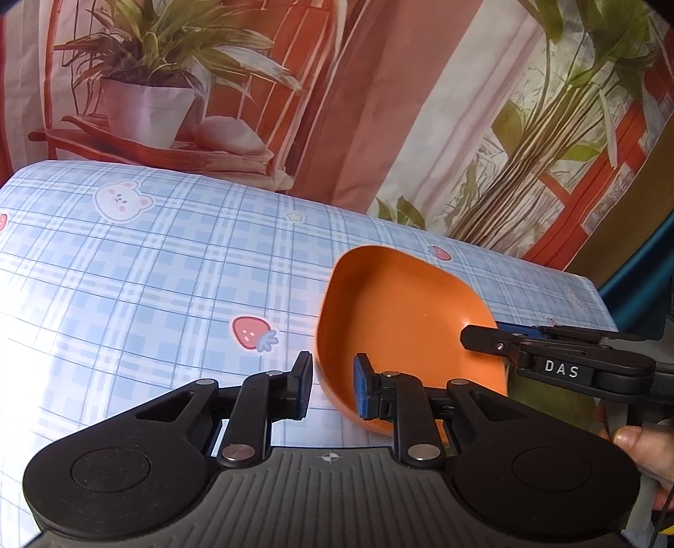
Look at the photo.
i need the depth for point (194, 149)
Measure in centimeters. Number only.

31.4

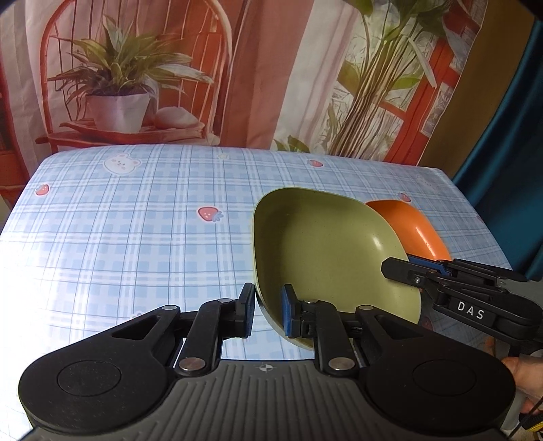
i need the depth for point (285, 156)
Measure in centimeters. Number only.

39.1

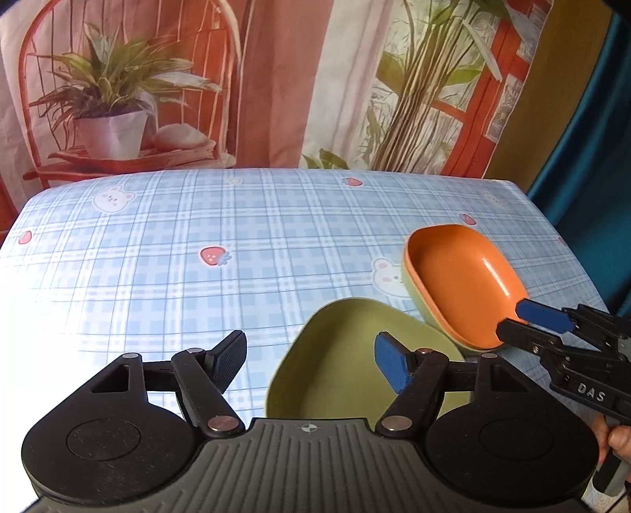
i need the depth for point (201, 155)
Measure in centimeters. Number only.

40.8

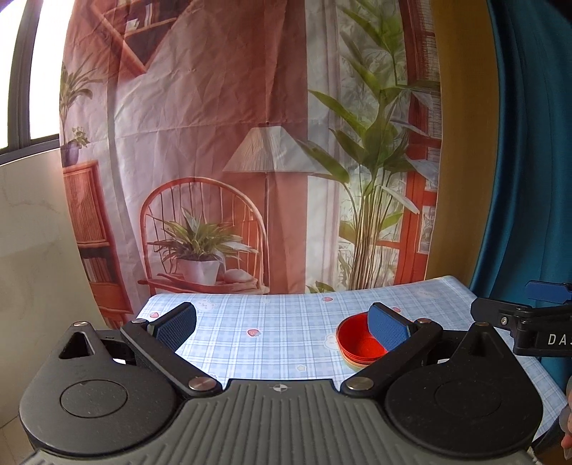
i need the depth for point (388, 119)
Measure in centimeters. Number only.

56.2

